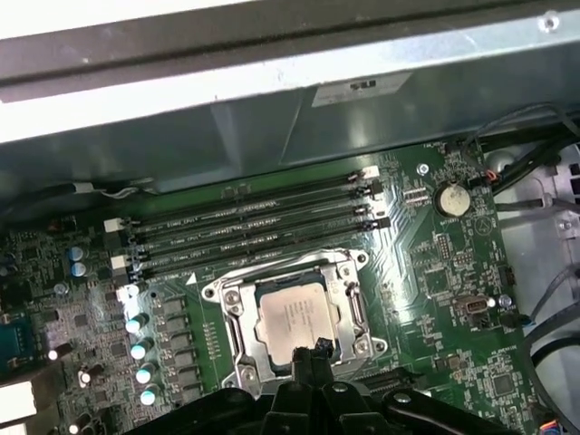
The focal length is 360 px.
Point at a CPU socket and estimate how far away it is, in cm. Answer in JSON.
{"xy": [281, 304], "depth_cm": 21.1}
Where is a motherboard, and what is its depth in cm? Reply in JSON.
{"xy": [164, 301], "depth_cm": 21.0}
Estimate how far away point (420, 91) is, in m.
0.131
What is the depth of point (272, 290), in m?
0.213
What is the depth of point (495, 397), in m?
0.231
